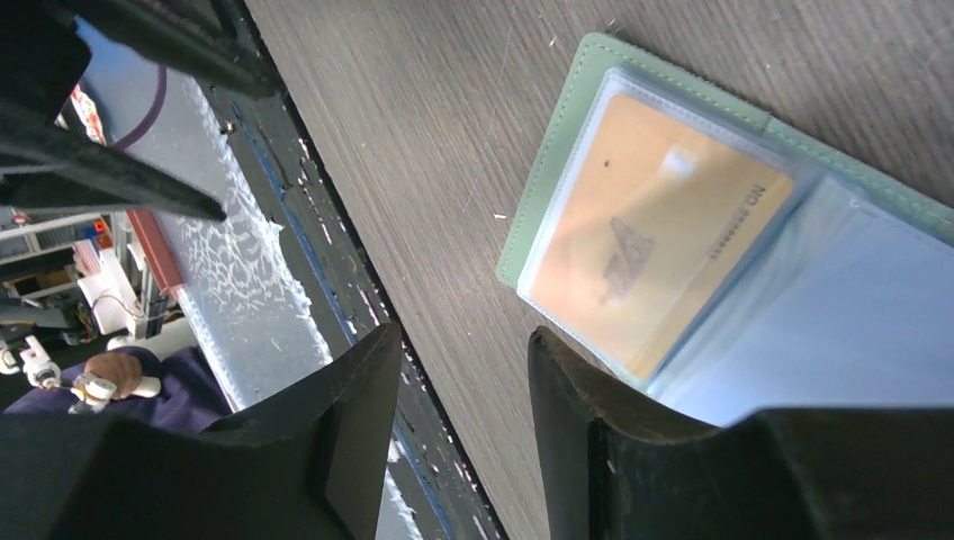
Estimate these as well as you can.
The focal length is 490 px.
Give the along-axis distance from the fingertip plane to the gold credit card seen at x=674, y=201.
Depth-wise, along the approach, the gold credit card seen at x=674, y=201 lies in front of the fingers by 2.4 centimetres.
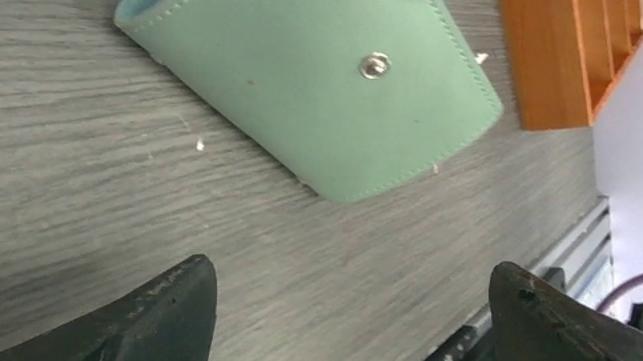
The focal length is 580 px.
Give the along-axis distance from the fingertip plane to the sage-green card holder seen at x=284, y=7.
Depth-wise, along the approach, the sage-green card holder seen at x=284, y=7 lies in front of the fingers by 5.8 centimetres.
